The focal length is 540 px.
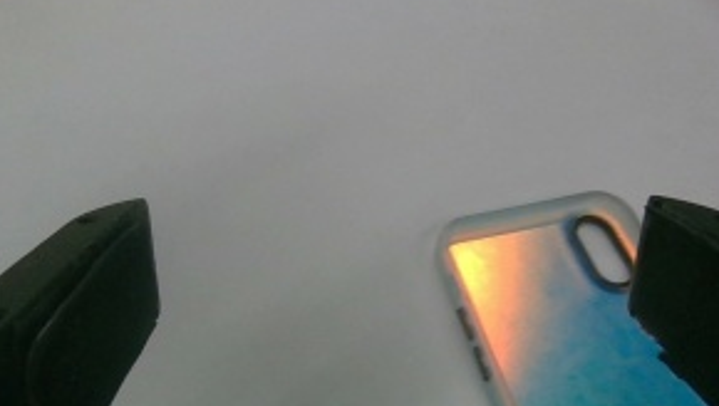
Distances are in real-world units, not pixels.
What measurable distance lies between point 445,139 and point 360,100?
41mm

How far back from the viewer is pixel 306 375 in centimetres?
16.3

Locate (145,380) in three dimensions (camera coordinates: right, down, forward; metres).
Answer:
(-0.064, 0.053, 0.158)

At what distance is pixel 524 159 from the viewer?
0.222 meters

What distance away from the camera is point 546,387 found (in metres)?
0.166

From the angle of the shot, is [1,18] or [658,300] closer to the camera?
[658,300]

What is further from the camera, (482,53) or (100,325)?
(482,53)

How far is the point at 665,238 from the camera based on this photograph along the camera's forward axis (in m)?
0.077

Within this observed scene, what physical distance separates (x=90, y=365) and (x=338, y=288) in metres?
0.116

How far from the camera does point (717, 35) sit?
0.929ft

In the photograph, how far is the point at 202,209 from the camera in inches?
7.66

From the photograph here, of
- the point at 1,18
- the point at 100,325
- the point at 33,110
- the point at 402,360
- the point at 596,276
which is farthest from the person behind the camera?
the point at 1,18

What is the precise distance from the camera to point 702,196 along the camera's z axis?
0.713ft

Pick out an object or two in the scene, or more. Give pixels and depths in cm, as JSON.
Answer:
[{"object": "case", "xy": [571, 375], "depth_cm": 16.9}]

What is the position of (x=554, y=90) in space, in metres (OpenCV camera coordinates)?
(0.089, -0.052, 0.248)

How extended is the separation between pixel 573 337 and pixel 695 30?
0.203 m

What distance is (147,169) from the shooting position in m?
0.203
